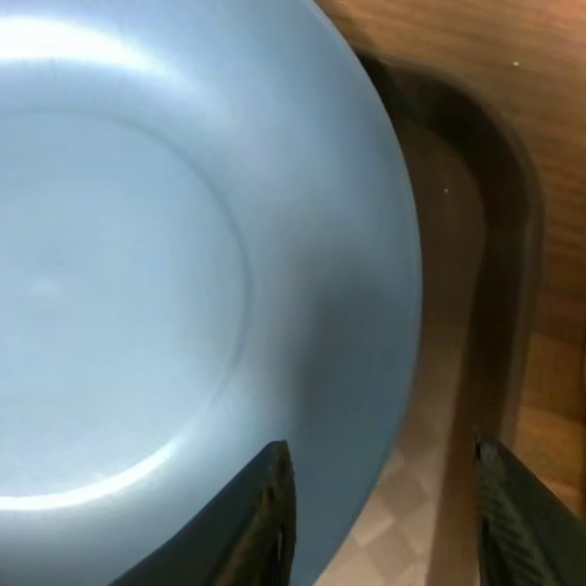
remaining TCP advance to the plate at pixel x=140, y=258?
1. 4.8 in 2. 3.1 in
Answer:
2. 3.1 in
Lateral shift needed to align the end effector with the plate?
1. 2.8 in to the left 2. 2.8 in to the right
Answer:
1. 2.8 in to the left
